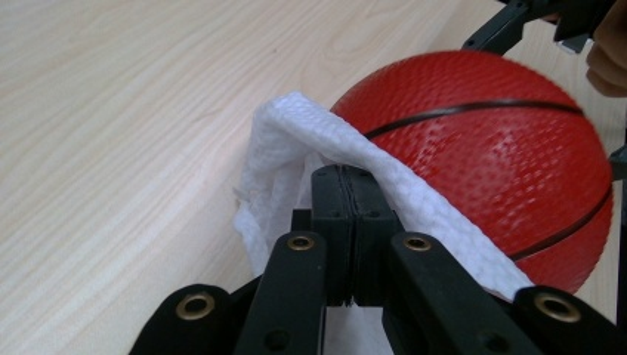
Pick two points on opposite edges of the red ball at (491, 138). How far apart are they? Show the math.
Actual size ≈ 10.7 cm
Edge pixels: (401, 61), (607, 236)
Apparent size = sqrt((607 - 401)^2 + (236 - 61)^2) = 270 px
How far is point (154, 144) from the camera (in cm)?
21.8
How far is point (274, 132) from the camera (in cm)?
13.4
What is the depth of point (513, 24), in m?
0.158
